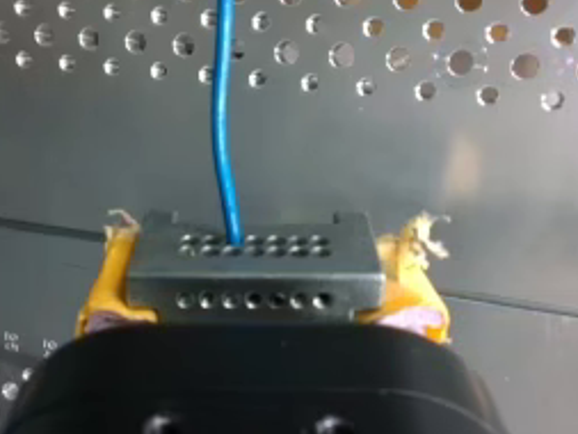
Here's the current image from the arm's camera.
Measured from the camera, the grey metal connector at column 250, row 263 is 11 centimeters away.
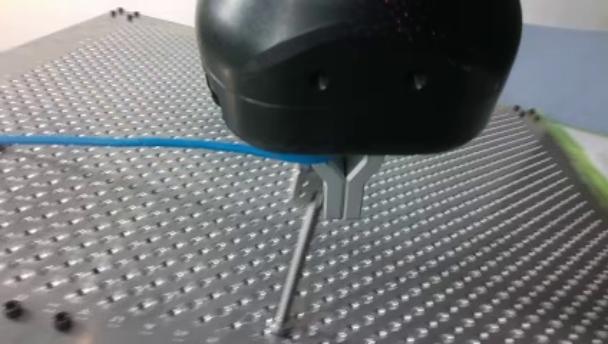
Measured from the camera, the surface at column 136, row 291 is 30 centimeters away.
